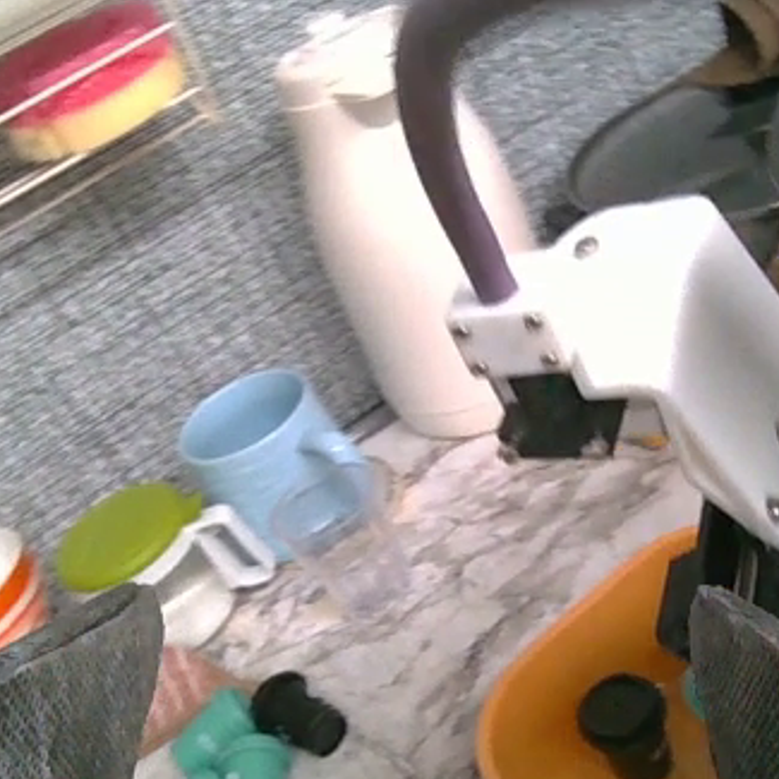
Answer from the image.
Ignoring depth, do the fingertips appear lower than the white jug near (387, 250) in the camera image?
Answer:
Yes.
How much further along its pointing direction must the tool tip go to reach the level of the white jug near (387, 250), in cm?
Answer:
37.7 centimetres in the pointing direction.
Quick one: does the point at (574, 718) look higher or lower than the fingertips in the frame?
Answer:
The point at (574, 718) is lower in the frame.
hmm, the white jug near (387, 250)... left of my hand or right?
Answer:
Left.
